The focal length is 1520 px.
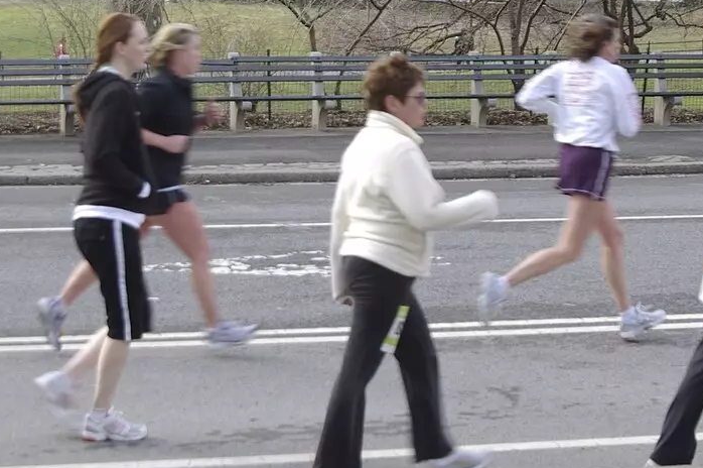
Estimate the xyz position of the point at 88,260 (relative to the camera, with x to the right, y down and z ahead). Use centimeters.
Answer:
(-118, 12, 679)

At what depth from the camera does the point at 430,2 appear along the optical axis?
2468 cm

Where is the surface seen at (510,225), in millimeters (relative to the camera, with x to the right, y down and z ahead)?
(1360, -79, 13227)

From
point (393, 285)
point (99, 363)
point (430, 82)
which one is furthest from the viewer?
point (430, 82)

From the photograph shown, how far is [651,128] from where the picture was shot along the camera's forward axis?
2201 centimetres

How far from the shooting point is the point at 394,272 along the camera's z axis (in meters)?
5.58

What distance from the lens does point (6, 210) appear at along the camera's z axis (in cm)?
1394

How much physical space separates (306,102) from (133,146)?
48.9ft

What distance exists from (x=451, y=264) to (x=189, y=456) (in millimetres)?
4973

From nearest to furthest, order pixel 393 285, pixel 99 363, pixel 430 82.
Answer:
pixel 393 285 < pixel 99 363 < pixel 430 82

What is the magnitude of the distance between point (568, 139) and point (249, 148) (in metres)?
10.0

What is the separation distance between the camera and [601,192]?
903cm

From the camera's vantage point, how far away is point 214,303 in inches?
334

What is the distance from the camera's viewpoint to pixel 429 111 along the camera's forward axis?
2290 centimetres

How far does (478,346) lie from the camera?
8592 millimetres

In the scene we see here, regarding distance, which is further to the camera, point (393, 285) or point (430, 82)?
point (430, 82)

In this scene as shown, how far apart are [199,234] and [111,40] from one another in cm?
167

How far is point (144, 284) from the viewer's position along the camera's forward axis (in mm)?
6771

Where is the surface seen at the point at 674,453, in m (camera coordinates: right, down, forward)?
(1.20, 0.81, 5.84)

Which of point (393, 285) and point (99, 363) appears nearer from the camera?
point (393, 285)

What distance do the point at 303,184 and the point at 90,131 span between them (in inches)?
374

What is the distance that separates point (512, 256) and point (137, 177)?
531 cm
